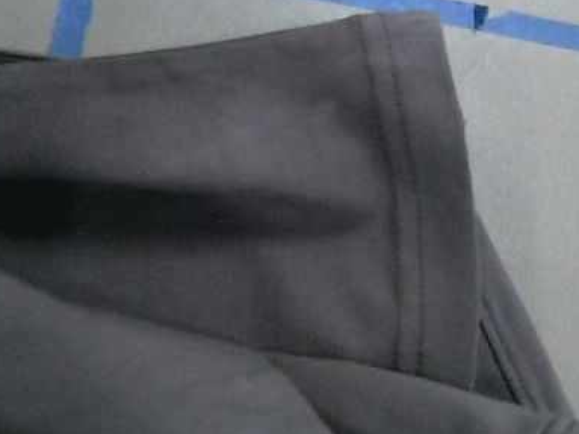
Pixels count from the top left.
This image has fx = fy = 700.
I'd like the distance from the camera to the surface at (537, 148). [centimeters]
22.3 centimeters.
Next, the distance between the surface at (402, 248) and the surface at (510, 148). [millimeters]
54 millimeters.
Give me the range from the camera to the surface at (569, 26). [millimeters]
241 millimeters.
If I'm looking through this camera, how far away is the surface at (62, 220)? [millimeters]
183 millimeters.
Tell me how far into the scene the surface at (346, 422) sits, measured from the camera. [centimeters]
17.9 centimeters.
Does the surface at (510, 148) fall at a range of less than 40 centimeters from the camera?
Yes.
